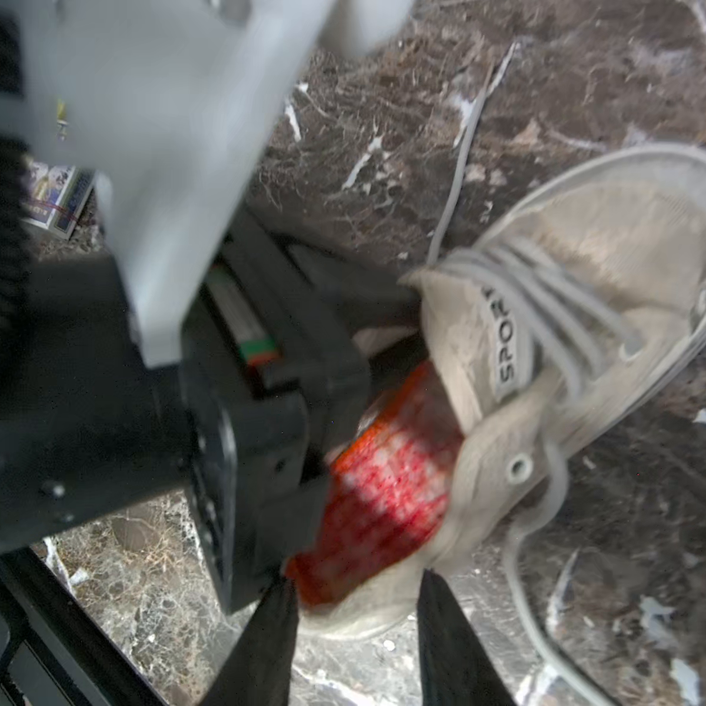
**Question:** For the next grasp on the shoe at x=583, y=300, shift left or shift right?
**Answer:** right

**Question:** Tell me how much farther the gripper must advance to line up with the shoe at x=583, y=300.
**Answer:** 67 mm

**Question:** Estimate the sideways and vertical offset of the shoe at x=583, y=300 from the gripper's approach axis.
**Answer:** 77 mm right, 46 mm up

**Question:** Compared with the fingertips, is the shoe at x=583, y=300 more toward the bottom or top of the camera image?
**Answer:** top

